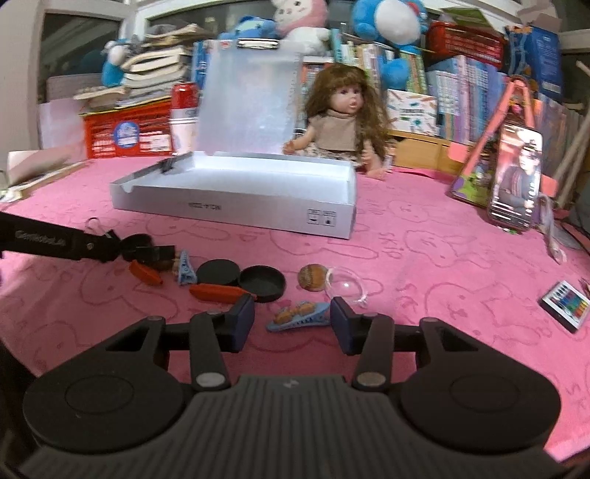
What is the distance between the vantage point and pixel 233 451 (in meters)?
0.035

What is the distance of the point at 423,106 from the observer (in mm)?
535

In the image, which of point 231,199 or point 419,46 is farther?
point 419,46

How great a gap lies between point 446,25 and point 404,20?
111 mm

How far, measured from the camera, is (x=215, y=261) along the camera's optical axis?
209 mm

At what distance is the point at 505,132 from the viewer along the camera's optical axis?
31.8cm

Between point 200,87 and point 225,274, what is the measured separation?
570 millimetres

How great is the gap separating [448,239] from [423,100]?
419 mm

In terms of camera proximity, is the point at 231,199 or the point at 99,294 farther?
the point at 231,199

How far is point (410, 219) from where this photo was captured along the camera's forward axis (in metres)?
0.333

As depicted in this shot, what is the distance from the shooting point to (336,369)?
0.135 metres

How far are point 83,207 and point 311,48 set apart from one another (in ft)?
1.912

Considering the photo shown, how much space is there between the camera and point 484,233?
30.7cm

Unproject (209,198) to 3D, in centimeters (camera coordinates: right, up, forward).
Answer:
(-8.5, 3.7, 27.5)

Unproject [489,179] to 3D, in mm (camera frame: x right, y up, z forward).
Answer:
(345, 95, 381)

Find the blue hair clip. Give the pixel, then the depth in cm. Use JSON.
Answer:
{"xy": [298, 318], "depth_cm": 15.7}

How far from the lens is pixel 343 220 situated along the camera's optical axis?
259mm

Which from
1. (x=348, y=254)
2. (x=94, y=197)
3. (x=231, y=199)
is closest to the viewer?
(x=348, y=254)
